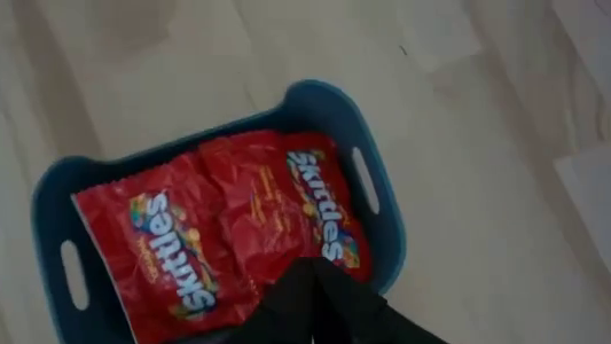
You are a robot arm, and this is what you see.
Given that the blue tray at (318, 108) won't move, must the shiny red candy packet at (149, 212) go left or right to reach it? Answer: right
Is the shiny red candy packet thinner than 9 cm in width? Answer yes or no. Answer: yes
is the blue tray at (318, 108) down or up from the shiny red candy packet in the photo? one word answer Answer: up
